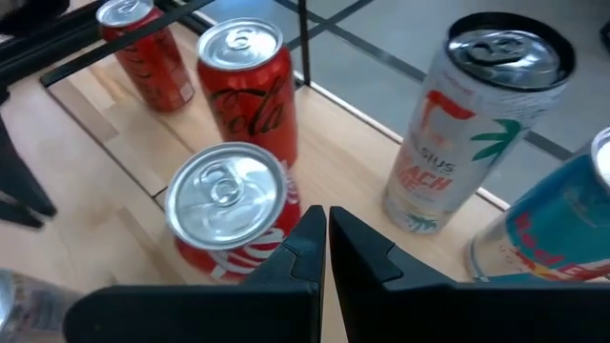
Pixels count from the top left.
> Check: point (583, 17) nearer than 100 centimetres to camera?
No
> how far away is point (51, 289) from the camera in this shot
Approximately 17.8 centimetres.
> Give the depth of point (364, 256) relative to the camera.
Point (364, 256) sits about 6.8 centimetres away.
> I need to know: is point (31, 193) over 30 centimetres from the camera?
No
